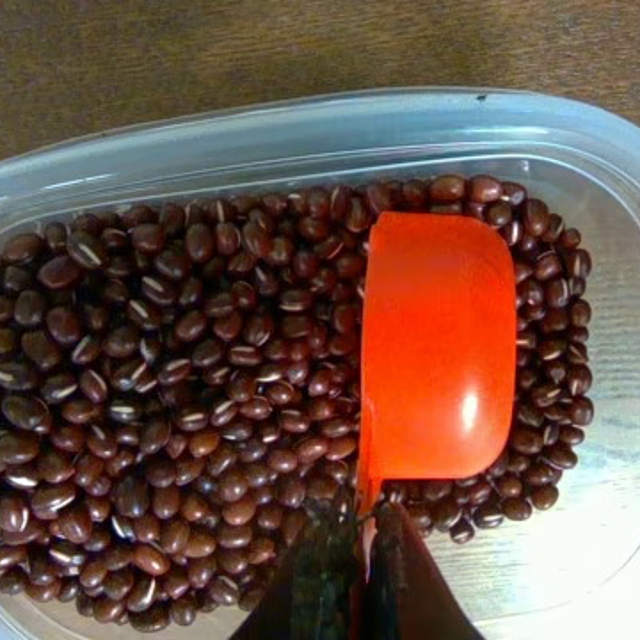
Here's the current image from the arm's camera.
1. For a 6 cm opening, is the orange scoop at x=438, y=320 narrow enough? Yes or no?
yes
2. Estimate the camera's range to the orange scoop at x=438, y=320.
10.8 cm
